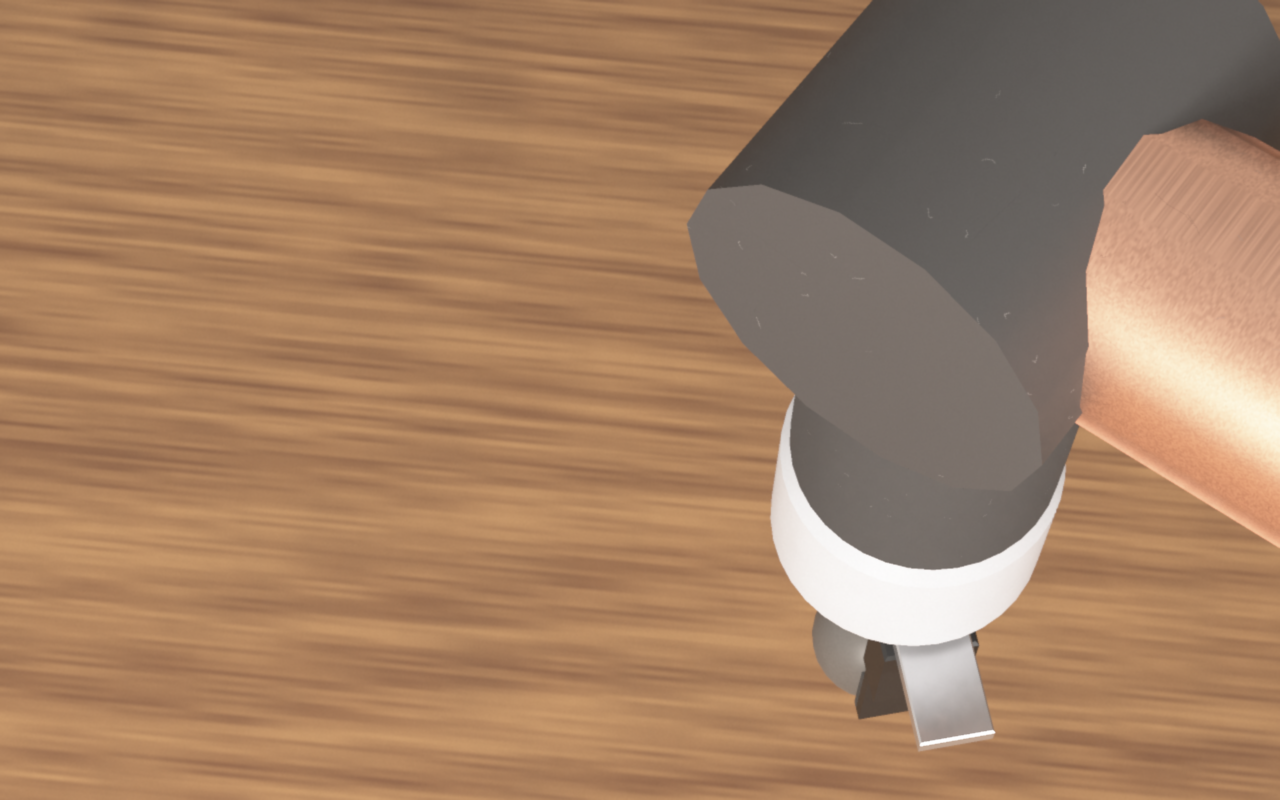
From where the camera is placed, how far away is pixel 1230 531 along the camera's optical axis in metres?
1.076

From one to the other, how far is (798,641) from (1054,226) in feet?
1.534

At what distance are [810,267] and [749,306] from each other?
0.037m

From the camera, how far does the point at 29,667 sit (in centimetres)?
104.7

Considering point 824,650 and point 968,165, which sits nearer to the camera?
point 968,165

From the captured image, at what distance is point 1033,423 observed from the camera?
613 millimetres

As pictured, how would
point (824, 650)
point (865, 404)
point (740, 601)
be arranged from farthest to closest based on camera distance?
1. point (740, 601)
2. point (824, 650)
3. point (865, 404)

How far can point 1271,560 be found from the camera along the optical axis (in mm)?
1071

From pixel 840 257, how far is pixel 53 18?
62.9cm

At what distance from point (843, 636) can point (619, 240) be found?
272 mm

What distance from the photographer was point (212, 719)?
3.410 feet

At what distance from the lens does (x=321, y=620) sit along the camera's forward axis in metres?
1.056

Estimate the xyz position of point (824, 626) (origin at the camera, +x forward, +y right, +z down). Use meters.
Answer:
(0.905, 0.057, 0.070)

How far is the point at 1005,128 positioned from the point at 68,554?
0.551m

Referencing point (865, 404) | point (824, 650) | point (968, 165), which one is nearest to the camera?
point (968, 165)

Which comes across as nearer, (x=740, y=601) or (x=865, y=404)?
(x=865, y=404)

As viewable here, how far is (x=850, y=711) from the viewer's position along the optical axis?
3.425ft

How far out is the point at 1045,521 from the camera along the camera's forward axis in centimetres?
78.1

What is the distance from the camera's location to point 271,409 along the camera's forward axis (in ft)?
3.583

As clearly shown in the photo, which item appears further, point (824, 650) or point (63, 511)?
point (63, 511)

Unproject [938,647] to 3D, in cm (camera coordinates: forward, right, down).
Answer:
(81.8, 8.3, 6.9)

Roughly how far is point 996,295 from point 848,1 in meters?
0.593

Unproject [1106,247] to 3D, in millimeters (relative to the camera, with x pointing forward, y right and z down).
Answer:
(609, 97, -32)
